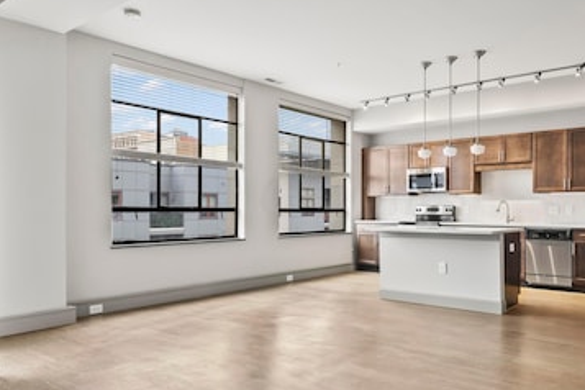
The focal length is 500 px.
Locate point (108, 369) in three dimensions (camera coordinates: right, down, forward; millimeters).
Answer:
(-1209, 1179, 3613)

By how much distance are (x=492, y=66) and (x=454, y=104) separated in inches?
65.0

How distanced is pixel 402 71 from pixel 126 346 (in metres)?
4.41

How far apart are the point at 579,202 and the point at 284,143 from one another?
4.44m

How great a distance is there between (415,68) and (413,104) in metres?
1.96

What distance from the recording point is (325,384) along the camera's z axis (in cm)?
312

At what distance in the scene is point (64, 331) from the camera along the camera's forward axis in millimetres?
4790

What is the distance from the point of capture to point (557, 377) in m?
3.02

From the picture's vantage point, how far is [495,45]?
5068 mm

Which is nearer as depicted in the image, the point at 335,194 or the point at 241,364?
the point at 241,364

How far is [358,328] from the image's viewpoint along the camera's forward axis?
4.53 m

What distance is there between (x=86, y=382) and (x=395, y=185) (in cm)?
627

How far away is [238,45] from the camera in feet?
18.2

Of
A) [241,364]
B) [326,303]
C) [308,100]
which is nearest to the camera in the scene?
[241,364]

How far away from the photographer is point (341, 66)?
6205 mm

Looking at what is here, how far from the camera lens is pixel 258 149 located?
23.4 ft

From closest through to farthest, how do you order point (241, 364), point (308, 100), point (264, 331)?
1. point (241, 364)
2. point (264, 331)
3. point (308, 100)

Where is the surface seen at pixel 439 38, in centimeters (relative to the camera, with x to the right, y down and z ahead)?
(153, -161, 500)

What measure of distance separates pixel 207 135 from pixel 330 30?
2.36 m

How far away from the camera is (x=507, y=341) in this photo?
3.90 metres

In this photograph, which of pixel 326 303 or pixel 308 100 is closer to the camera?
pixel 326 303

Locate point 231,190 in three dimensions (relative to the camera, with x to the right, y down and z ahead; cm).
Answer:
(-77, -6, 694)
